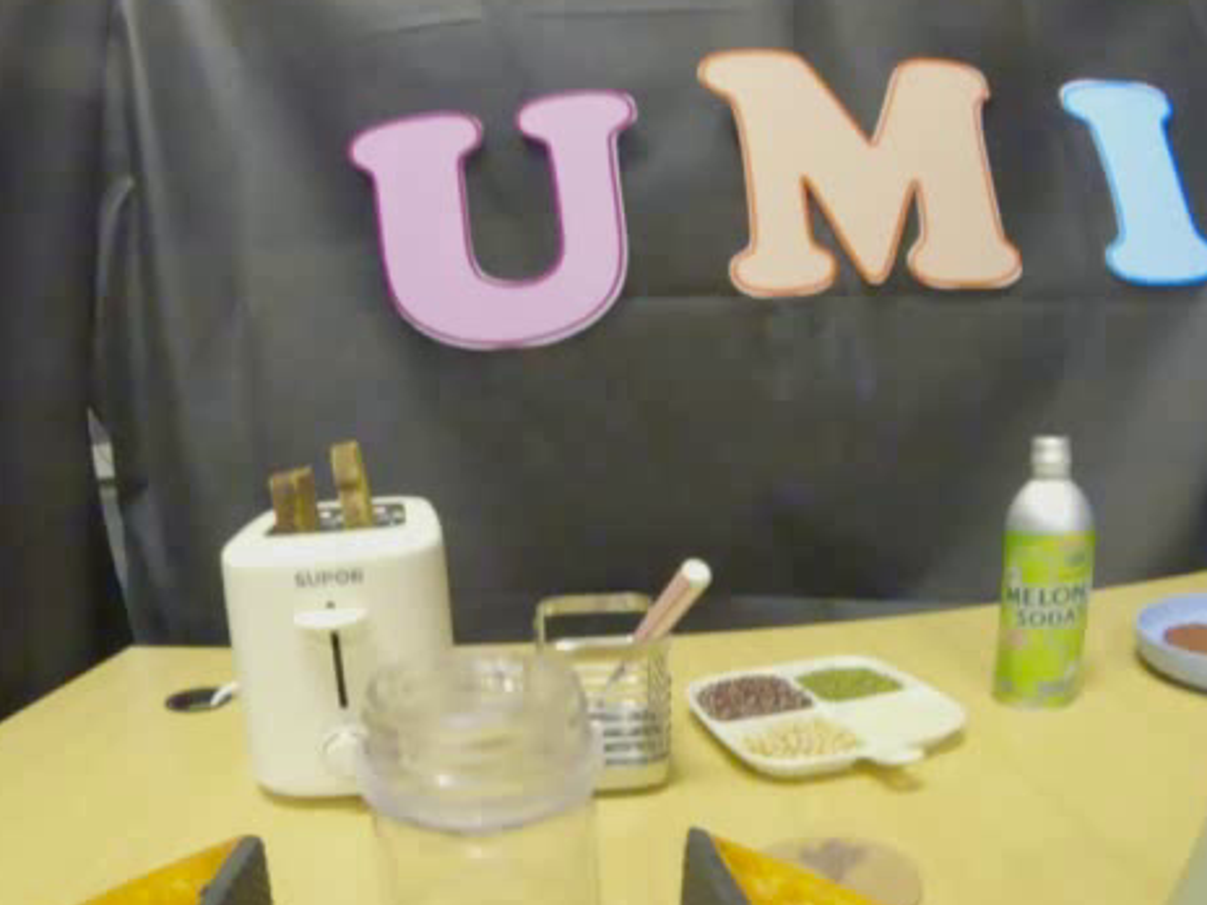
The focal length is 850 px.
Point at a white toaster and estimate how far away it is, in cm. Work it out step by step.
Location: (336, 591)
Edge pixels: (236, 664), (452, 633)
Apparent span = sqrt((452 - 236)^2 + (664 - 633)^2) = 218 px
Physical span ≈ 11.1 cm
Distance from the camera = focal length * physical span / apparent span = 850 * 11.1 / 218 = 43.3 cm
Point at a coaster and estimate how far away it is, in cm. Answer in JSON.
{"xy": [833, 856], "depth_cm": 32.4}
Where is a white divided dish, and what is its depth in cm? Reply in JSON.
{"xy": [903, 721], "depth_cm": 44.1}
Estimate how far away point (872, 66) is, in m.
0.758
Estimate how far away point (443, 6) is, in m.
0.797
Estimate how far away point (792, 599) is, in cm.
83.8
